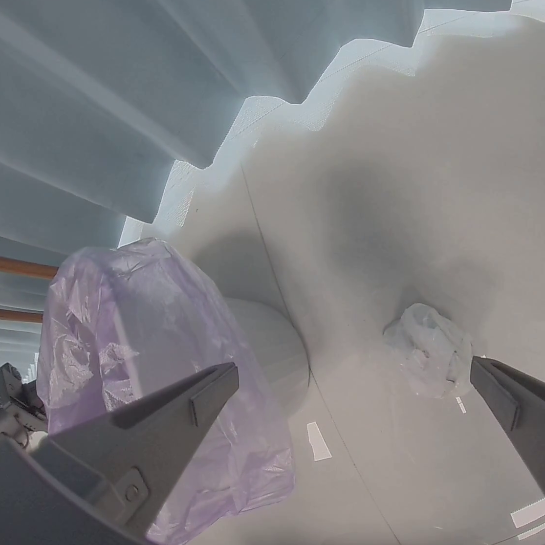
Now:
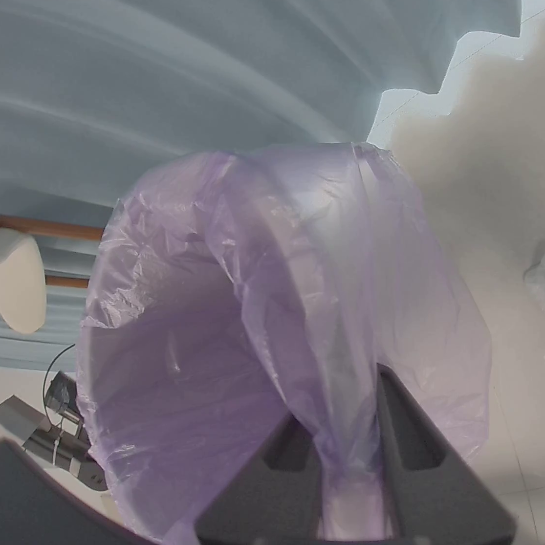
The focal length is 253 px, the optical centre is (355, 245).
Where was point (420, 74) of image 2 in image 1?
[283, 81]
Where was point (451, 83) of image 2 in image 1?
[322, 92]
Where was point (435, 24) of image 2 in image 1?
[307, 17]
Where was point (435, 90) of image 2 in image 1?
[300, 100]
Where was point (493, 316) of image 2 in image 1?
[346, 380]
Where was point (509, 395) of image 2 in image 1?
[373, 472]
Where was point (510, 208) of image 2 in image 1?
[369, 246]
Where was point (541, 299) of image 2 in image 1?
[403, 365]
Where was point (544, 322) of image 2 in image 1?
[410, 390]
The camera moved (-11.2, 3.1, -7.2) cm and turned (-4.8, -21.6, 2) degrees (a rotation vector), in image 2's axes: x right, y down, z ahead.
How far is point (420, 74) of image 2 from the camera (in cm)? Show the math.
Match in image 1: (283, 81)
Lens distortion: too large to triangulate
Depth by eye ≈ 40.7 cm
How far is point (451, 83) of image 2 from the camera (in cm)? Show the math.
Match in image 1: (322, 92)
Lens distortion: too large to triangulate
Depth by eye ≈ 43.6 cm
